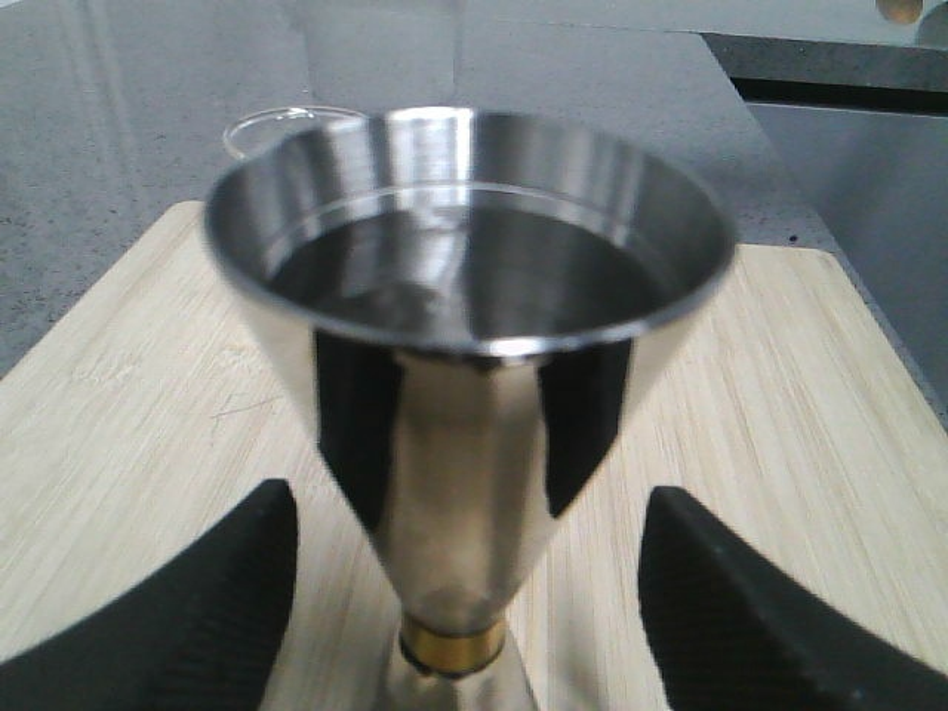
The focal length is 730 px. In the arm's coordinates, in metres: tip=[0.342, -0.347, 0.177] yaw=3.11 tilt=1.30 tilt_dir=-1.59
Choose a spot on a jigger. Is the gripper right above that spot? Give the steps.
Jigger: pixel (468, 285)
Spot straight below the gripper: (472, 533)
Error right in the image ≈ -0.001 m
Error up in the image ≈ -0.002 m
Image right, in the arm's axes = (cos(yaw), sin(yaw)) = (cos(3.11), sin(3.11)) = (-1.000, 0.032)
Image up, in the arm's axes = (-sin(yaw), cos(yaw)) = (-0.032, -1.000)
Move = error right × image right + error up × image up = -0.001 × (-1.000, 0.032) + (-0.002) × (-0.032, -1.000) = (0.001, 0.002) m
Target = tip + move = (0.342, -0.347) + (0.001, 0.002) = (0.343, -0.345) m
Length of the move = √(0.001² + 0.002²) = 0.002 m
Lined up (within 0.02 m)? 0.002 < 0.02, so yes
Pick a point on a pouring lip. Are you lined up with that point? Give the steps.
Pouring lip: pixel (525, 347)
Spot straight below the gripper: (472, 533)
Error right in the image ≈ 0.004 m
Error up in the image ≈ -0.032 m, after correcting for the viewing angle (in raw pixels, the point is above the landing spot)
Image right, in the arm's axes = (cos(yaw), sin(yaw)) = (cos(3.11), sin(3.11)) = (-1.000, 0.032)
Image up, in the arm's axes = (-sin(yaw), cos(yaw)) = (-0.032, -1.000)
Move = error right × image right + error up × image up = 0.004 × (-1.000, 0.032) + (-0.032) × (-0.032, -1.000) = (-0.003, 0.032) m
Target = tip + move = (0.342, -0.347) + (-0.003, 0.032) = (0.339, -0.315) m
Length of the move = √((-0.003)² + 0.032²) = 0.032 m
Lined up (within 0.02 m)? 0.032 ≥ 0.02, so no
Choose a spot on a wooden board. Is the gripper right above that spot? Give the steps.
Wooden board: pixel (145, 415)
Spot straight below the gripper: (472, 533)
Error right in the image ≈ -0.094 m
Error up in the image ≈ 0.079 m
Image right, in the arm's axes = (cos(yaw), sin(yaw)) = (cos(3.11), sin(3.11)) = (-1.000, 0.032)
Image up, in the arm's axes = (-sin(yaw), cos(yaw)) = (-0.032, -1.000)
Move = error right × image right + error up × image up = -0.094 × (-1.000, 0.032) + 0.079 × (-0.032, -1.000) = (0.091, -0.082) m
Target = tip + move = (0.342, -0.347) + (0.091, -0.082) = (0.433, -0.429) m
Length of the move = √(0.091² + (-0.082)²) = 0.122 m
Lined up (within 0.02 m)? 0.122 ≥ 0.02, so no
